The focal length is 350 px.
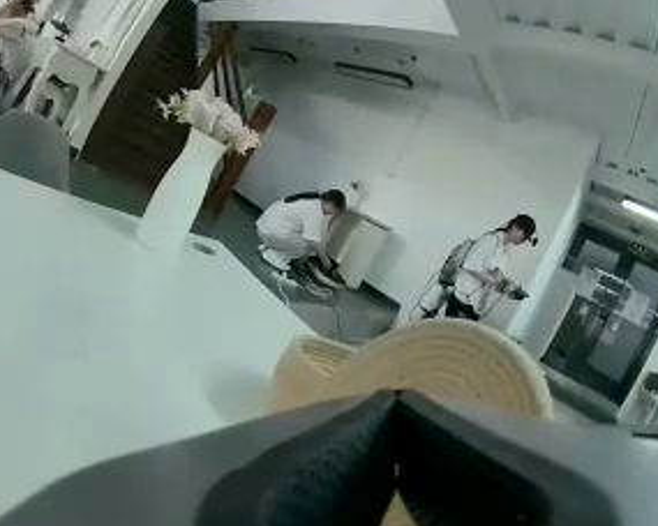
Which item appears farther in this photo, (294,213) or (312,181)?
(312,181)

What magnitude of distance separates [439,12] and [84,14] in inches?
169.25

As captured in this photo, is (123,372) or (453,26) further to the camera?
(453,26)

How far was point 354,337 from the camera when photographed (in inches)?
112.40

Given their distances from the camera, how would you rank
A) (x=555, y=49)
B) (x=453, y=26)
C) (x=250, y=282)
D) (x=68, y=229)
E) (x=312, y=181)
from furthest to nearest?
1. (x=312, y=181)
2. (x=453, y=26)
3. (x=555, y=49)
4. (x=250, y=282)
5. (x=68, y=229)

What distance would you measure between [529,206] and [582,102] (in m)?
1.063

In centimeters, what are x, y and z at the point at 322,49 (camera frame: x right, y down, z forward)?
(-16.2, -280.4, 412.2)

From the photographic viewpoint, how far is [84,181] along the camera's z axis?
2.395 m

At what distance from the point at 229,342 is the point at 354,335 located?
7.968ft

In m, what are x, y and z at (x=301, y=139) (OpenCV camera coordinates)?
(-0.384, -1.583, 4.347)

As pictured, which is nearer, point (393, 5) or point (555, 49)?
point (555, 49)

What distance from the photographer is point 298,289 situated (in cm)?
254.1

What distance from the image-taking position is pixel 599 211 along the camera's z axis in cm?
370.1

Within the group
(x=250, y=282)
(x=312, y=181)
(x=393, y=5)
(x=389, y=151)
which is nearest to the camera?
(x=250, y=282)

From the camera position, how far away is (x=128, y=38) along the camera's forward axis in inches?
87.48

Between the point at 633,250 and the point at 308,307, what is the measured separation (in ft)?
15.348

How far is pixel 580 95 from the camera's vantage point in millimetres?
2253

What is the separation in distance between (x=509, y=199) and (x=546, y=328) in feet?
5.043

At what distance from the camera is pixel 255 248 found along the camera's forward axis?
9.655 feet

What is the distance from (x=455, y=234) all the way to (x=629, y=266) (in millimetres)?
3124

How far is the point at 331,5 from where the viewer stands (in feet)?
10.063

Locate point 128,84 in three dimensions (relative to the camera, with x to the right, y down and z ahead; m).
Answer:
(-1.619, -1.346, 2.401)

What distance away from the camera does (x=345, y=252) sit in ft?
11.293
